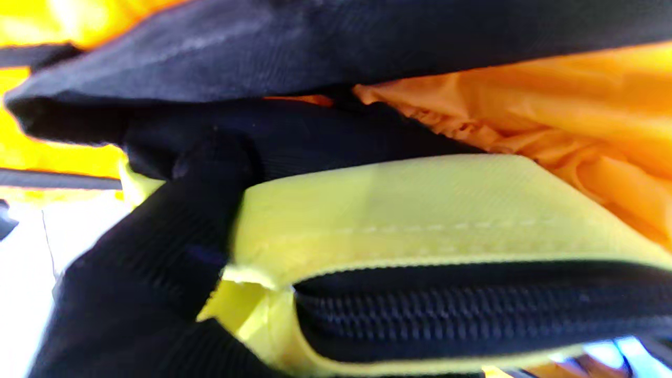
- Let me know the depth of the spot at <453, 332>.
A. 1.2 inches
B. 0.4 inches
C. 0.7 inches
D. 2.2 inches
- D
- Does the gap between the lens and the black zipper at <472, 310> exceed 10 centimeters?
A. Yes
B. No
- B
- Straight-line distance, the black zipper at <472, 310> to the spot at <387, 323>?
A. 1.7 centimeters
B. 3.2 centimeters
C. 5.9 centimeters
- A
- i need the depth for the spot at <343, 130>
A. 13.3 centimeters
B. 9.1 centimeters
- B
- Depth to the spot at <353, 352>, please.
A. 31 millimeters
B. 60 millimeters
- B
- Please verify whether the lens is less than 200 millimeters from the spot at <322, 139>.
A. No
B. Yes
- B
